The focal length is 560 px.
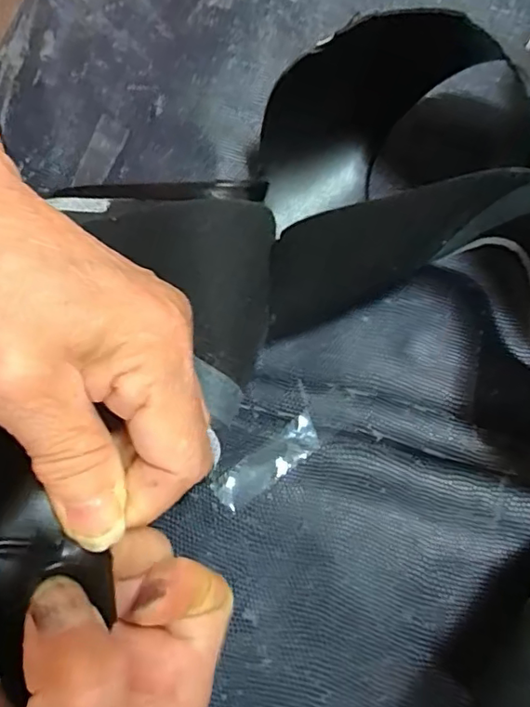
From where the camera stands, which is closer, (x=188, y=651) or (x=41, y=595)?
(x=41, y=595)

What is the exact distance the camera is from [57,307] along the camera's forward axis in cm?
12.9

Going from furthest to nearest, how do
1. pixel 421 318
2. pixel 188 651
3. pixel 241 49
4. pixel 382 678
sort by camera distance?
1. pixel 241 49
2. pixel 421 318
3. pixel 382 678
4. pixel 188 651

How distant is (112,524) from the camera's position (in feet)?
0.489

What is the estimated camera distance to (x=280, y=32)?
281mm

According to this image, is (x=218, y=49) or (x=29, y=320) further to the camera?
(x=218, y=49)

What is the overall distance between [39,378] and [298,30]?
0.770 feet

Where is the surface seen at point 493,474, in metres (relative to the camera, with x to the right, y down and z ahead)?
(0.092, 0.049, 0.227)

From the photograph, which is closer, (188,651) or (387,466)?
(188,651)

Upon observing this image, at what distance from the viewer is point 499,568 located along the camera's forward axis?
220 mm

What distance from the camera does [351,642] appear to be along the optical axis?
21.3 cm

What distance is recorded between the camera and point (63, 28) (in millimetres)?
282

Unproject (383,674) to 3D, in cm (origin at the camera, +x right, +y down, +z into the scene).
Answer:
(4.4, 12.1, 20.9)

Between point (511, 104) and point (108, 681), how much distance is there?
11.34 inches

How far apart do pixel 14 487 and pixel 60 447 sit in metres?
0.027

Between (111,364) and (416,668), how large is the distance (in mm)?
165

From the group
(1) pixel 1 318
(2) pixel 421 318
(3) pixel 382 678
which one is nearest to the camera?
(1) pixel 1 318

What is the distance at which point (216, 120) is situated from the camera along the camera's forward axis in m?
0.271

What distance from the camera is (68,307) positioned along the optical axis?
130 millimetres

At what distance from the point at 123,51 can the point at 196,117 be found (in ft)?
0.175

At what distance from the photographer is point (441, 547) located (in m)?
0.222

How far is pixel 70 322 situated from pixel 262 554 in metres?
0.134

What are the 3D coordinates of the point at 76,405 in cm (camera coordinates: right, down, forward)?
(-4.7, 1.3, 14.1)
